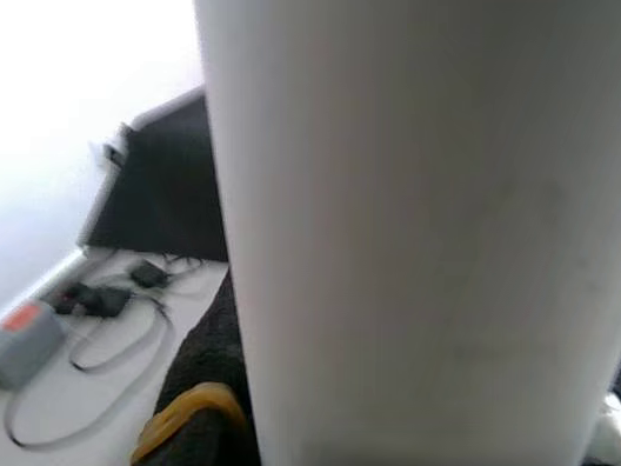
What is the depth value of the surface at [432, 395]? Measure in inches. 2.4
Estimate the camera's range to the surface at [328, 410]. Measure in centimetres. 6.7
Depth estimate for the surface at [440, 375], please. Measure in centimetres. 6.0
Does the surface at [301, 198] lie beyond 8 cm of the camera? no
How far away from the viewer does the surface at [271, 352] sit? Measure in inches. 2.7
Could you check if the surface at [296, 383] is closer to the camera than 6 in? yes
